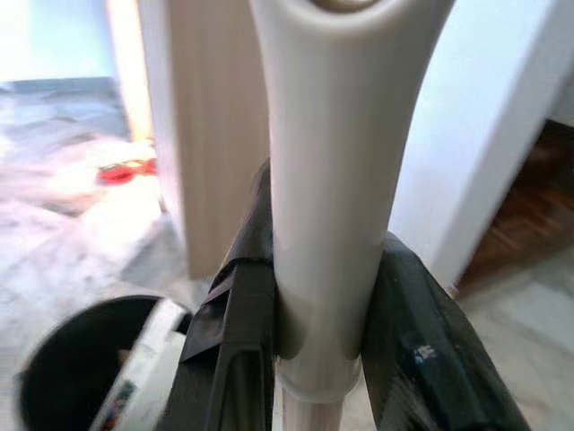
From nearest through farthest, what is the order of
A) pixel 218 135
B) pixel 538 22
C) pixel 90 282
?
pixel 538 22, pixel 218 135, pixel 90 282

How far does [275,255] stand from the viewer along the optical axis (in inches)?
2.75

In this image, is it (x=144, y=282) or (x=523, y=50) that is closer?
(x=523, y=50)

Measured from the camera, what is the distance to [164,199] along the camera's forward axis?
1.196 m

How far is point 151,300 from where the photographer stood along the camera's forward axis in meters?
0.693

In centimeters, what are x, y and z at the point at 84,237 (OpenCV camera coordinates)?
(-68.2, 7.2, 121.1)

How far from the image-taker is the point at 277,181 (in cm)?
6.1

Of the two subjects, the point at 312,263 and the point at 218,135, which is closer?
the point at 312,263

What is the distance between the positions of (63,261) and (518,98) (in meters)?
1.234

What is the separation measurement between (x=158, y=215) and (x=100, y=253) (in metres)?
0.256

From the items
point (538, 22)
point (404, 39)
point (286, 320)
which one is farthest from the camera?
point (538, 22)

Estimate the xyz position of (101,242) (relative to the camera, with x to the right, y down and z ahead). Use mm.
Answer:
(-616, 89, 1194)

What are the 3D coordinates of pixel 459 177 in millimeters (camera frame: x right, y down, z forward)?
(338, -77, 730)

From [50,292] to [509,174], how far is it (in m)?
1.190

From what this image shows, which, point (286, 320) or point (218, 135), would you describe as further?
point (218, 135)

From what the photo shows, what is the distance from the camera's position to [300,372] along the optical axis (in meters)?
0.085

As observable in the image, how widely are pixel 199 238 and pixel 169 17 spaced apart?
544 mm

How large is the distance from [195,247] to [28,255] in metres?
0.545

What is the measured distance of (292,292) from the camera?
0.071 meters

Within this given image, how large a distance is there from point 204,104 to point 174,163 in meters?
0.171

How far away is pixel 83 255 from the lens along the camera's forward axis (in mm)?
1140

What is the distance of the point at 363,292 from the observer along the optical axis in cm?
6.7

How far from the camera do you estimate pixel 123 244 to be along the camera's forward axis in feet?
3.935
